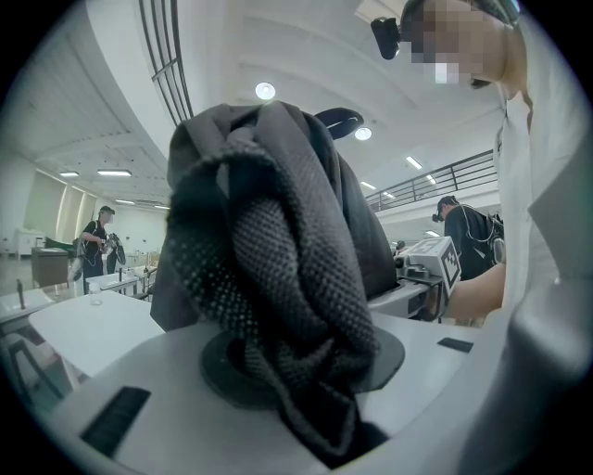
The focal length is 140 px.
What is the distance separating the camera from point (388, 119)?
133.83 inches

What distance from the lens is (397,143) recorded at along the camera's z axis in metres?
4.086

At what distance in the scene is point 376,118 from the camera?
3.546 metres
